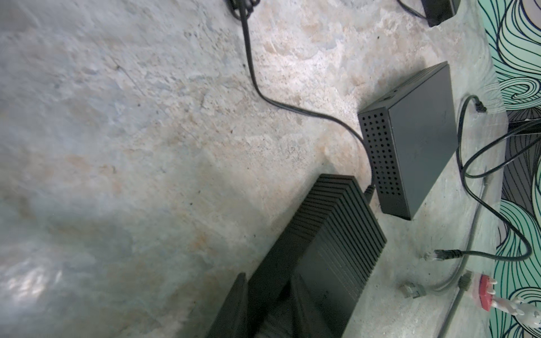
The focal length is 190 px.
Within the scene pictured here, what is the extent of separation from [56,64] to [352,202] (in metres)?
0.151

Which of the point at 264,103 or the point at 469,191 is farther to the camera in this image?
the point at 469,191

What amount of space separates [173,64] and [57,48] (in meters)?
0.039

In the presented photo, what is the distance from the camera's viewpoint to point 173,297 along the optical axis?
0.300ft

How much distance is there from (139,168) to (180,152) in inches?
0.71

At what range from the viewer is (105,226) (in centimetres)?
7.7

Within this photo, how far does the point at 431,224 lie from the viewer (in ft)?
0.883

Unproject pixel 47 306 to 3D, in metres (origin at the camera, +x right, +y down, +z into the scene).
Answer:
(-0.080, 0.045, 0.069)

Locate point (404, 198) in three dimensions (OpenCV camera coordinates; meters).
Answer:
(0.123, 0.021, 0.169)

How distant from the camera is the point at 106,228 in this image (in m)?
0.077

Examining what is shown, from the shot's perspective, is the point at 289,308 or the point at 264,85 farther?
the point at 264,85

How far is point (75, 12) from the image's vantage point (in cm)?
7.2

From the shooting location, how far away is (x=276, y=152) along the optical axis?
0.401 feet

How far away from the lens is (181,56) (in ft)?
0.300

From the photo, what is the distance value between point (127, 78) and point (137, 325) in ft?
0.331

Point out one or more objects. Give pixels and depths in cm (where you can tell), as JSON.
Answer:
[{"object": "switch", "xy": [337, 234], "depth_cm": 11.4}, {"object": "perforated black box", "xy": [410, 147], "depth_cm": 17.0}, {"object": "black cord", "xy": [251, 73]}]

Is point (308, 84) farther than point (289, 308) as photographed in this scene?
Yes

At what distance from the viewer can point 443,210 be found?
0.963 ft
